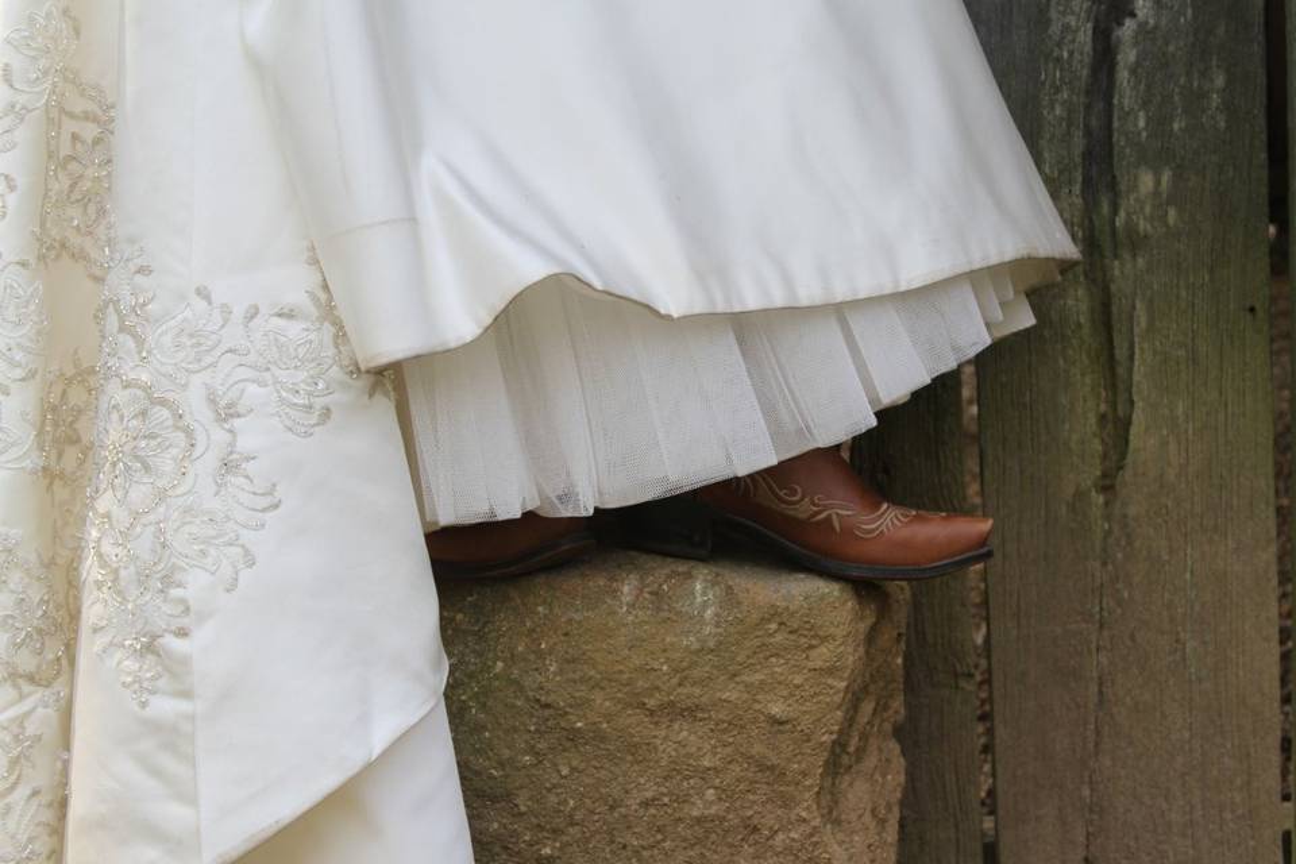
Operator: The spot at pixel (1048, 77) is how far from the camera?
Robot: about 1.55 m
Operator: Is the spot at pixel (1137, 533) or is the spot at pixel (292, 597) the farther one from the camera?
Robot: the spot at pixel (1137, 533)
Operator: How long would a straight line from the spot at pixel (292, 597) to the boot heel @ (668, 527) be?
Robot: about 0.34 m
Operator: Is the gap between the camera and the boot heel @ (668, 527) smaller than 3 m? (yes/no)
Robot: yes
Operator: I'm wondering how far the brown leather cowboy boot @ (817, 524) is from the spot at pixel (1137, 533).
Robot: about 0.33 m
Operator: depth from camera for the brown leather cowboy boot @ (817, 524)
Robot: about 1.36 m
